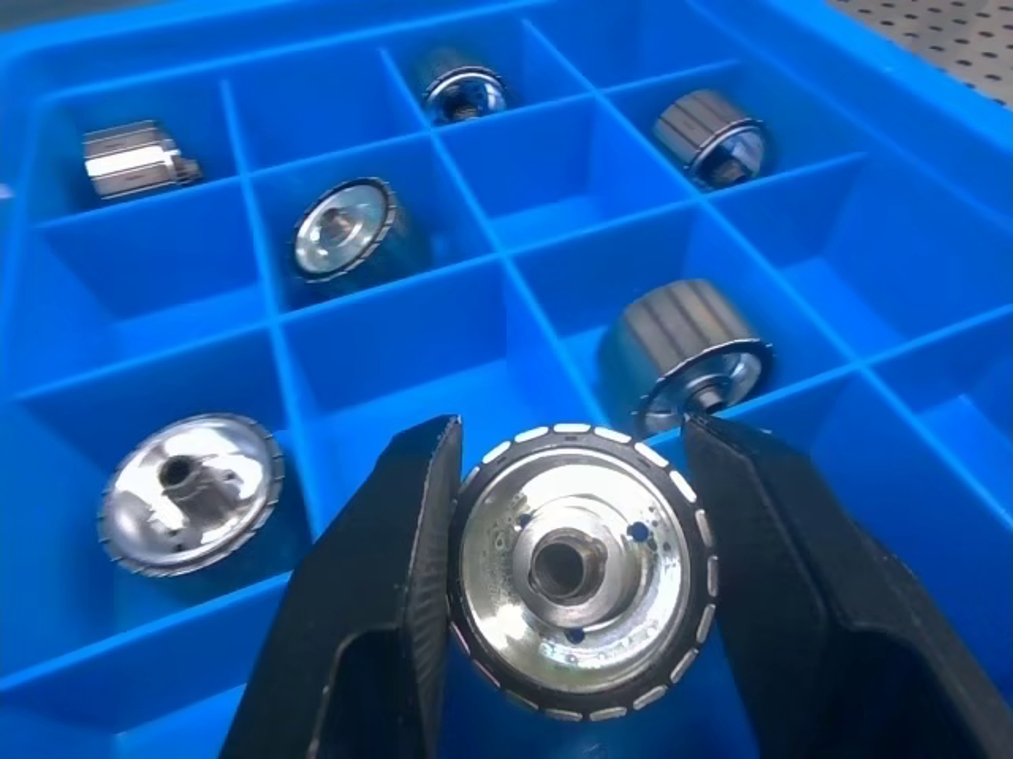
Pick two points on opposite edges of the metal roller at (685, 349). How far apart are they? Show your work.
Physical size ≈ 3.4 cm
Edges: (601, 382), (749, 326)
Apparent size = sqrt((749 - 601)^2 + (382 - 326)^2) = 158 px
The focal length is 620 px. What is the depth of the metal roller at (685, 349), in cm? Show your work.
Depth = focal length * physical size / apparent size = 620 * 3.4 / 158 = 13.3 cm
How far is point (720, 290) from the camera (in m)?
0.152
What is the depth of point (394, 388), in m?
0.156
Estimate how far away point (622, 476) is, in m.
0.094
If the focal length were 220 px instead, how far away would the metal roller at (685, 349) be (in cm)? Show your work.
Depth = focal length * physical size / apparent size = 220 * 3.4 / 158 = 4.7 cm
